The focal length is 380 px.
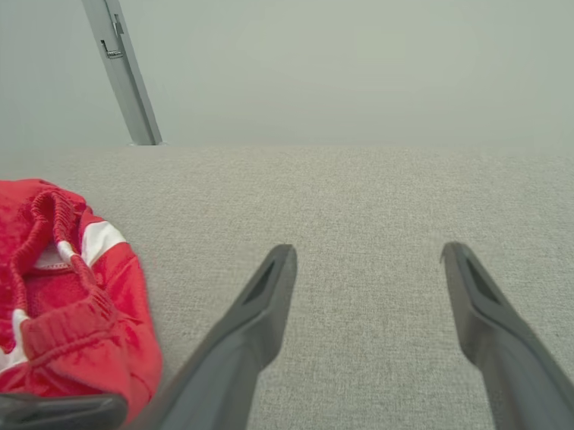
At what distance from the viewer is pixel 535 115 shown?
0.63 metres

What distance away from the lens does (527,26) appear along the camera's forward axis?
22.22 inches

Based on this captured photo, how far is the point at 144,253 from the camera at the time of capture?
0.29m

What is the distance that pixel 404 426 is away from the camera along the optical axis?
0.17 meters

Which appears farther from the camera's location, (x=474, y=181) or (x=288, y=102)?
(x=288, y=102)

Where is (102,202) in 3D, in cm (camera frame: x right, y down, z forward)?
(-16.2, -1.1, 36.9)

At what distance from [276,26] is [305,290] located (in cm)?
57.5

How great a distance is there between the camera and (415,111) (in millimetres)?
690

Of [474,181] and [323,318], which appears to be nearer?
[323,318]

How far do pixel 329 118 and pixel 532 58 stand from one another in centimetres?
38.1

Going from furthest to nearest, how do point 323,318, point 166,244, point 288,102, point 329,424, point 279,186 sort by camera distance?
point 288,102, point 279,186, point 166,244, point 323,318, point 329,424

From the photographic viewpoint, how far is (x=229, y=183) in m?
0.38

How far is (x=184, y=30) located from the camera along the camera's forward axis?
0.72 meters

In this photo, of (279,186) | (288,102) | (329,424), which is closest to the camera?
(329,424)

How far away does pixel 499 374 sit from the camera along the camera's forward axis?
0.06 m

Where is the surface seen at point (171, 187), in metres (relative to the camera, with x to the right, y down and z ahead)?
(-0.107, -0.026, 0.380)

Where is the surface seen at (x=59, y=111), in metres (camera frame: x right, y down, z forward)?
(-0.466, -0.216, 0.868)

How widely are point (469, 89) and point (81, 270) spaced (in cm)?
66.0

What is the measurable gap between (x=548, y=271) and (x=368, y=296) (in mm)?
125

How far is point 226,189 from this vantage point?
365mm

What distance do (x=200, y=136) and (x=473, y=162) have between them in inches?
23.42

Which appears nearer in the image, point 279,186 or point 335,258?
point 335,258

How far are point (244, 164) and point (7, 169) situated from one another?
0.28 meters
